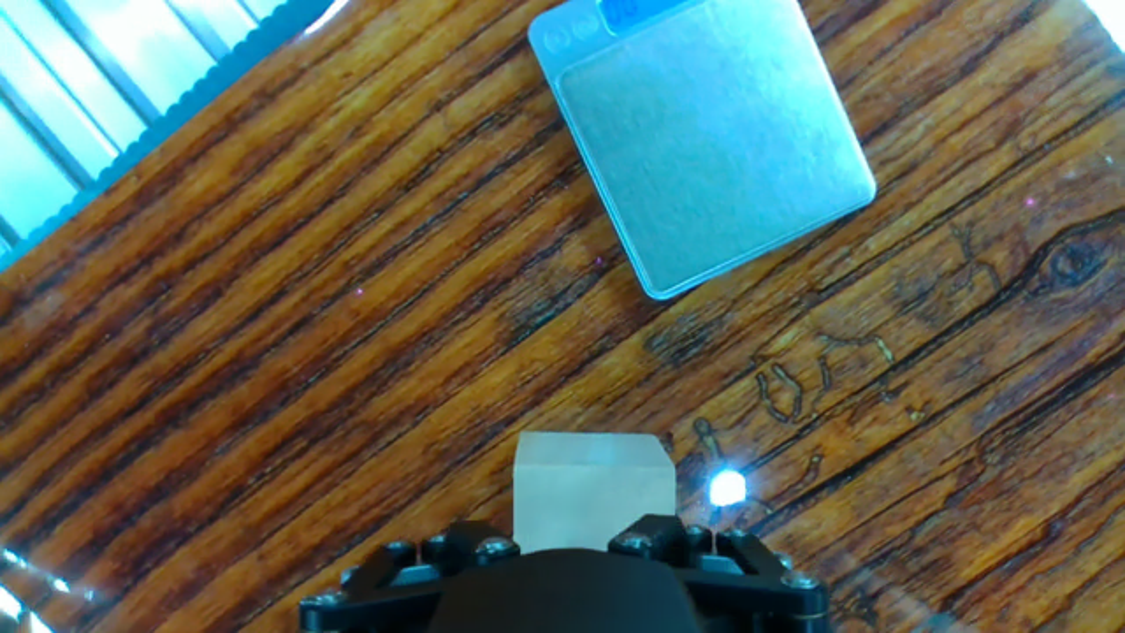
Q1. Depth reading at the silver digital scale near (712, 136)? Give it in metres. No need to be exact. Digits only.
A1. 0.33

